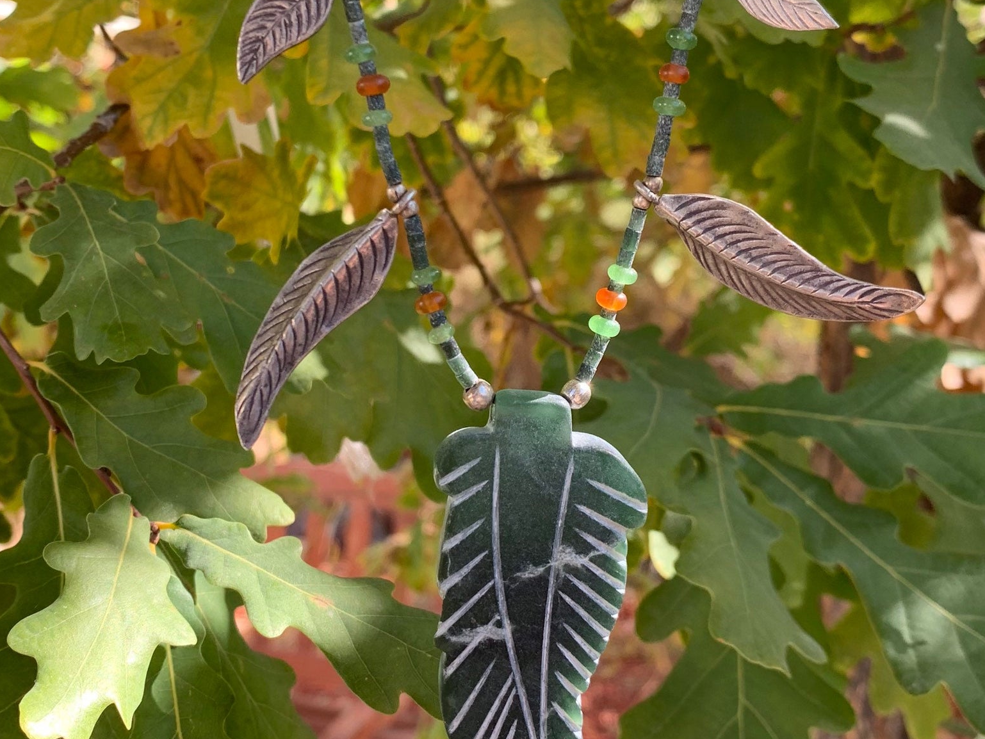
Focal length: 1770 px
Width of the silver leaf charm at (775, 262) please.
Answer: 1.2 centimeters or so.
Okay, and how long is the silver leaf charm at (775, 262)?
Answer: I make the silver leaf charm at (775, 262) about 4.3 centimeters.
